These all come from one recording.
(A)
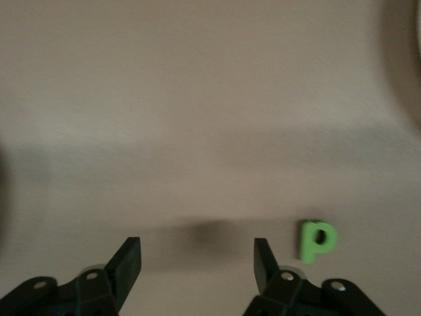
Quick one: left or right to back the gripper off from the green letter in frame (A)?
Left.
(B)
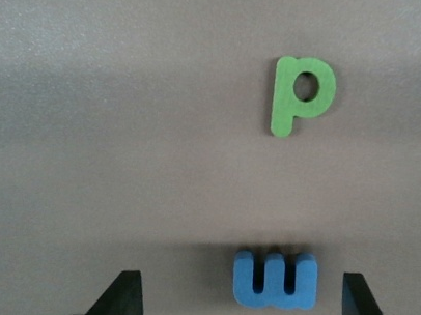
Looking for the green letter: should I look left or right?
Right.
